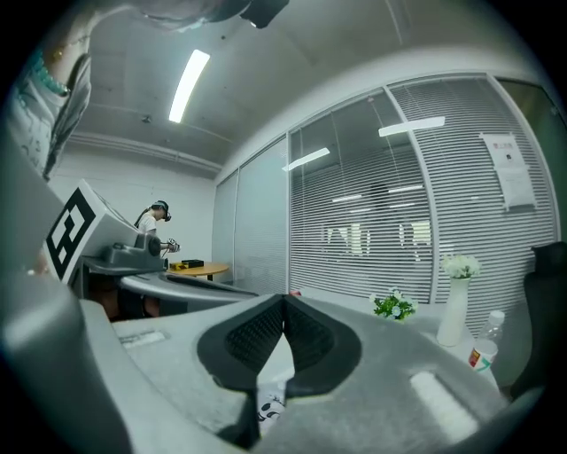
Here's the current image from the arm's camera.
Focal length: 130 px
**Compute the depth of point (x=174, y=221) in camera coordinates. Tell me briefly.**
It's roughly 244 cm from the lens.

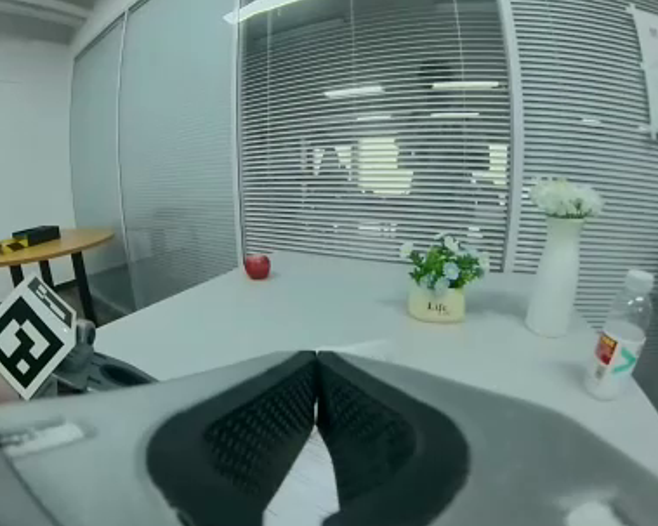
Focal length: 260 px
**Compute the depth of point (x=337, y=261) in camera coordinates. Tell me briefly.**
It's roughly 100 cm from the lens.

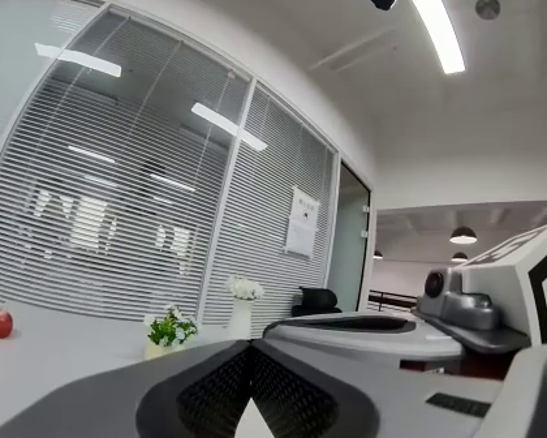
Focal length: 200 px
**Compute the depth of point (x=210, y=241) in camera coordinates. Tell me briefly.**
It's roughly 101 cm from the lens.

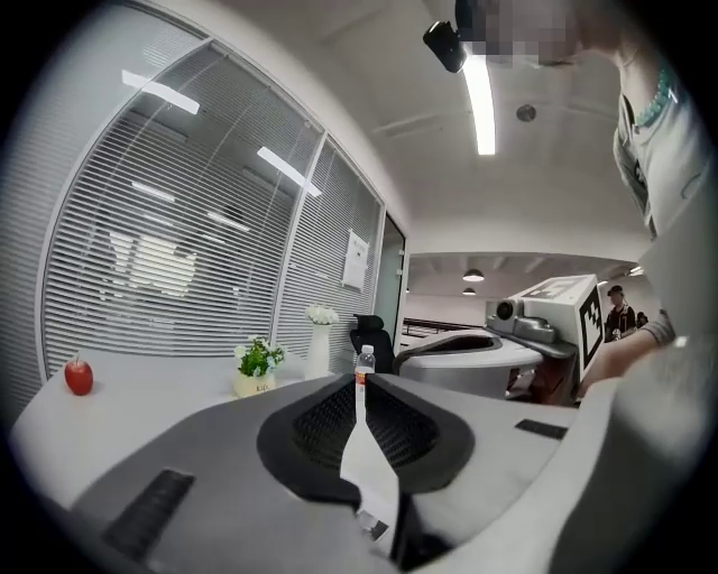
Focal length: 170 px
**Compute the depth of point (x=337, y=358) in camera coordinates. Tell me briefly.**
It's roughly 135 cm from the lens.

